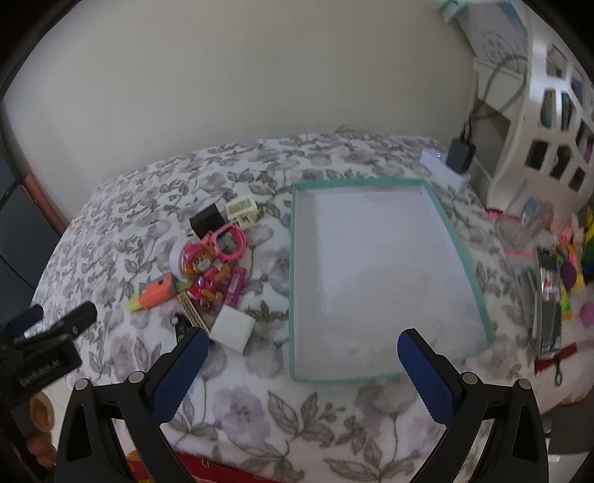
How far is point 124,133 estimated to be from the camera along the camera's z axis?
52.7 cm

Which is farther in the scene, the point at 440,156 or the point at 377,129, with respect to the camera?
the point at 377,129

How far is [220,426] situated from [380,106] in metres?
0.713

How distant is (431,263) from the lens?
0.279 m

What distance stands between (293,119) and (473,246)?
521 mm

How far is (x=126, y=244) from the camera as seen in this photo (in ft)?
1.261

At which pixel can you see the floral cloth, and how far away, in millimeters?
(241, 408), 208 millimeters

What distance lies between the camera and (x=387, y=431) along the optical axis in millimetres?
176

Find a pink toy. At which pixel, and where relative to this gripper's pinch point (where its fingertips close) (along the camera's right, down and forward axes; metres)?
(232, 242), offset (-0.110, -0.068, 0.220)

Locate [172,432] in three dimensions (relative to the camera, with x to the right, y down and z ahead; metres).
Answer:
(-0.157, 0.208, 0.187)

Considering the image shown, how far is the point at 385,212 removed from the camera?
34.1 centimetres

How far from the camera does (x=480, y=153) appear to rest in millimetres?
484

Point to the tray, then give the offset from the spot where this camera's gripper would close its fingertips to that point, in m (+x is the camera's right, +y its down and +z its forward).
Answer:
(479,297), offset (0.217, 0.007, 0.086)

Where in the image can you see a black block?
(205, 221)

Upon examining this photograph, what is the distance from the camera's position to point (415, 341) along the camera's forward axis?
0.088 meters

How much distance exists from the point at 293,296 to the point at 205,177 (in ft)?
1.247

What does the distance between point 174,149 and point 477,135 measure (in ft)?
3.109

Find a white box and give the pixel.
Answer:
(233,328)

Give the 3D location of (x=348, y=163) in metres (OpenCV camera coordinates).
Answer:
(0.096, -0.203, 0.433)

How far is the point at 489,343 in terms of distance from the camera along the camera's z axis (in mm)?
188

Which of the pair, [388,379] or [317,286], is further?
[317,286]
